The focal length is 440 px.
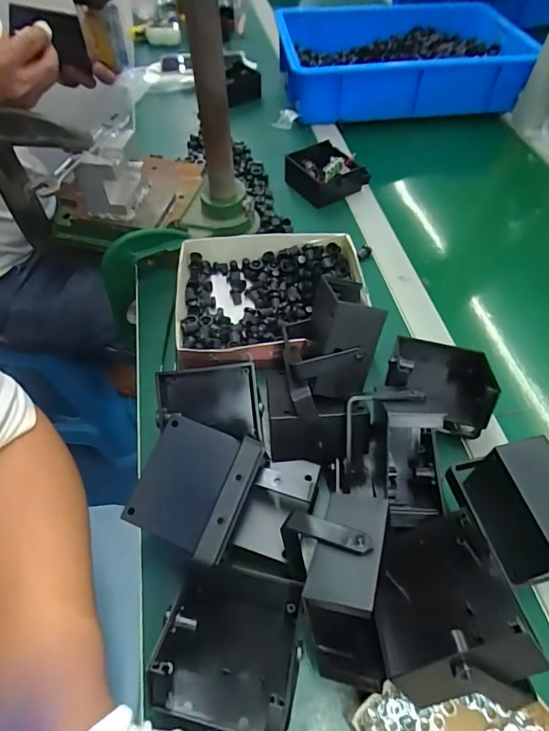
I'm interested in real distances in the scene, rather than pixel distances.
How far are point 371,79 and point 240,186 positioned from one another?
1.011 feet

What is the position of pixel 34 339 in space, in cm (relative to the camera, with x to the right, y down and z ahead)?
(-39.2, -4.3, 71.5)

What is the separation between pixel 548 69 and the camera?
0.65 metres

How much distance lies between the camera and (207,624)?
324 mm

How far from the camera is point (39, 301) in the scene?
704mm

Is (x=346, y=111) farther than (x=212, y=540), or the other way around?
(x=346, y=111)

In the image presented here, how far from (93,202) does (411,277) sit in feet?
1.28

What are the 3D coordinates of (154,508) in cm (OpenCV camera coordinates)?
(-8.6, 10.3, 32.2)

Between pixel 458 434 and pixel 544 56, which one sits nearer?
pixel 458 434

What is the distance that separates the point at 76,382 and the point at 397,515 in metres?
0.72

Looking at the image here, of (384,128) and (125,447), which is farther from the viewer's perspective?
(125,447)

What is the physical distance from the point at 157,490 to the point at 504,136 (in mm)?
804

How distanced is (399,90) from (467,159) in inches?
7.89

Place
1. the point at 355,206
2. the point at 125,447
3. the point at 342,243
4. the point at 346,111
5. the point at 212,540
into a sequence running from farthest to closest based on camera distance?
the point at 125,447 → the point at 346,111 → the point at 355,206 → the point at 342,243 → the point at 212,540

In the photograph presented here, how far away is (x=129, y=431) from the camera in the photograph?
3.546 ft

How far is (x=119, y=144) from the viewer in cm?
49.9

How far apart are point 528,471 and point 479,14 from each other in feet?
2.88

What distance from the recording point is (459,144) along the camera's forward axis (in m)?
0.78

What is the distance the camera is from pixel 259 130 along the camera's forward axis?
0.74 meters

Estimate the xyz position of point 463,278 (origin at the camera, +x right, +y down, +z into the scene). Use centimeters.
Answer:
(43.6, -20.1, 102.4)

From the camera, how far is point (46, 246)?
0.61 metres

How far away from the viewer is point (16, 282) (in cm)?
71.9

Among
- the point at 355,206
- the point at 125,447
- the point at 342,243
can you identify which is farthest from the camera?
the point at 125,447
